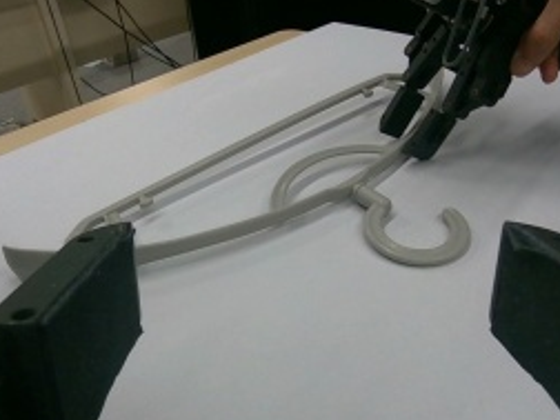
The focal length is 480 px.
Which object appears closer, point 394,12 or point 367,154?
point 367,154

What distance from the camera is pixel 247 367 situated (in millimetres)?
236

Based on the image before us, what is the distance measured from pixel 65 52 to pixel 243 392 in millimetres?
1633

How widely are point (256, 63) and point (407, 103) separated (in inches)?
10.28

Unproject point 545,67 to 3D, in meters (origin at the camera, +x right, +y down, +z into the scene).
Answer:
(0.194, -0.104, 0.353)

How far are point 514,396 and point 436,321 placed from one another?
0.05 metres

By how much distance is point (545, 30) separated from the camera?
0.31m

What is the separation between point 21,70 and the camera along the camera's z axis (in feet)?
5.02

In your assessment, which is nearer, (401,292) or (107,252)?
(107,252)

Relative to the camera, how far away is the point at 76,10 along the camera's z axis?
5.087 feet

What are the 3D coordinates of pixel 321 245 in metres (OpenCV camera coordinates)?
(0.026, 0.023, 0.309)

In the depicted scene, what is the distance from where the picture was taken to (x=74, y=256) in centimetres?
8.3

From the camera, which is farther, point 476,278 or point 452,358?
point 476,278

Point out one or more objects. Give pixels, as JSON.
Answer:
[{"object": "hanger", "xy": [418, 250]}]

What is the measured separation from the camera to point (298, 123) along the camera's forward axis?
45.3 centimetres

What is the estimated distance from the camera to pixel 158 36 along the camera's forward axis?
176.6cm

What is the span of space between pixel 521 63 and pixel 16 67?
1596mm

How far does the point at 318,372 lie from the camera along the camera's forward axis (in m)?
0.23
